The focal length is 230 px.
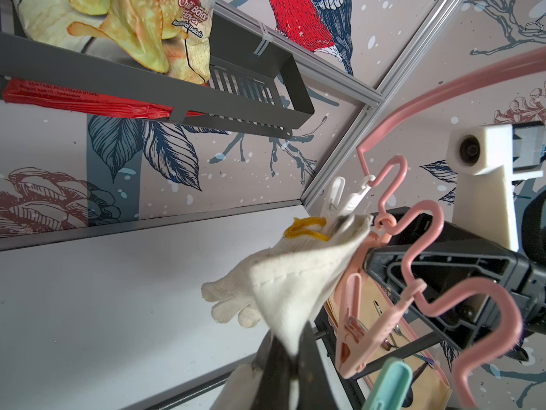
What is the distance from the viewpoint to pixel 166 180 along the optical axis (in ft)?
1.780

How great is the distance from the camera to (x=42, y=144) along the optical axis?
0.375 meters

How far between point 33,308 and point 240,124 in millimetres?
395

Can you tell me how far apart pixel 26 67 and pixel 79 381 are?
0.369m

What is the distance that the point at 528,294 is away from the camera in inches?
5.07

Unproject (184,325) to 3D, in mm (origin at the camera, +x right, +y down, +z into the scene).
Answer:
(-159, 206, 437)

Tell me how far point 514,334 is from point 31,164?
57.5 centimetres

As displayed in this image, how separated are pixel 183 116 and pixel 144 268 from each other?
32.9 centimetres

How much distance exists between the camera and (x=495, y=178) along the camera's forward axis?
15.0cm

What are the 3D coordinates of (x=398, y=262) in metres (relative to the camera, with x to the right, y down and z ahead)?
(0.078, 0.033, 0.138)

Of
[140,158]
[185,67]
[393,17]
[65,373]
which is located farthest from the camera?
[393,17]

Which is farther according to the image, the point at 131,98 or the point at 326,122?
the point at 326,122

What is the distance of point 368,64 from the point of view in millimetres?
584

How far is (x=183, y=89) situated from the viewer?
9.05 inches

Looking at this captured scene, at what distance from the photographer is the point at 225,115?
28.2cm

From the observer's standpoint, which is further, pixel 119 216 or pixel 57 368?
pixel 119 216

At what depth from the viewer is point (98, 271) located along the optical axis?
0.434 m

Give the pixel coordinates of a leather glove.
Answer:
(300,283)
